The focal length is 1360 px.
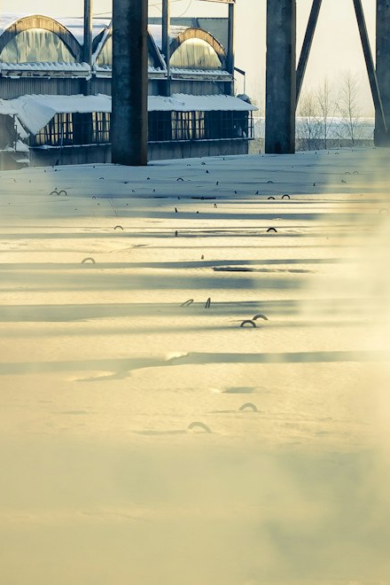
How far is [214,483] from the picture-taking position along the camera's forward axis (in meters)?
3.27

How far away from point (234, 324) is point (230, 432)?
1760mm

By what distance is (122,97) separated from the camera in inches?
625

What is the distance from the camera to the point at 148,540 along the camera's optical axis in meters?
2.87

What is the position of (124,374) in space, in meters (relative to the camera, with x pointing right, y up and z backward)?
(-0.23, -0.26, -4.49)

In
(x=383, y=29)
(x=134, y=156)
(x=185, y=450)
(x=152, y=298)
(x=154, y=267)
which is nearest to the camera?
(x=185, y=450)

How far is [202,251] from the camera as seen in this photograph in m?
8.12

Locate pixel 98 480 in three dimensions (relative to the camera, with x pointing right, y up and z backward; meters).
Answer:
(-0.23, -0.44, -3.29)

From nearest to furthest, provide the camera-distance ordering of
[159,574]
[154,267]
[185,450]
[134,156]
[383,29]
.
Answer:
[159,574] → [185,450] → [154,267] → [134,156] → [383,29]

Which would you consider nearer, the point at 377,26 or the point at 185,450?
the point at 185,450

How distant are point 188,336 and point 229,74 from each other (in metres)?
34.8

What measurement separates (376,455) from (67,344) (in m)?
1.81

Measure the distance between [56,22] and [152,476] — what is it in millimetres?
30688

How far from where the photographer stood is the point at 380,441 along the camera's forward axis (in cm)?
364

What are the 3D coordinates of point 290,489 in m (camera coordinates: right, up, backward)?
(0.22, -0.45, -3.21)

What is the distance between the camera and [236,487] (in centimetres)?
323

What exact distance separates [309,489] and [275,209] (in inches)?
313

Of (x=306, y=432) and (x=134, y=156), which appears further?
(x=134, y=156)

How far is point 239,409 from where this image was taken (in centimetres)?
400

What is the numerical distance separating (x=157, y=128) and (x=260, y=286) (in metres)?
27.7

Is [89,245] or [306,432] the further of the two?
[89,245]

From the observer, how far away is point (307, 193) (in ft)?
42.0

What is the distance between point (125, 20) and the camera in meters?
15.4
